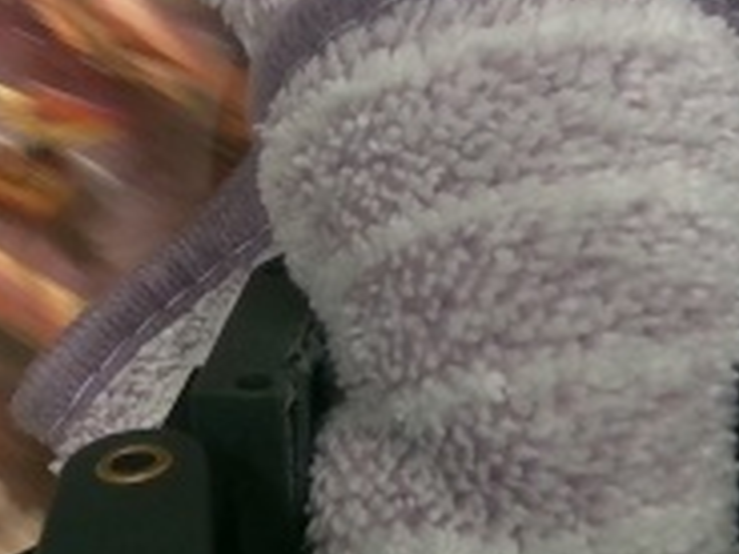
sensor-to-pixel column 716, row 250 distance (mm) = 77
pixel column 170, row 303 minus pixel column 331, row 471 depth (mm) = 24
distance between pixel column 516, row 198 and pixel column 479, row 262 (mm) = 6
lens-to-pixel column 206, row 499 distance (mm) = 64
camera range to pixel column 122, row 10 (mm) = 149
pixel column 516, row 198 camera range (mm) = 75
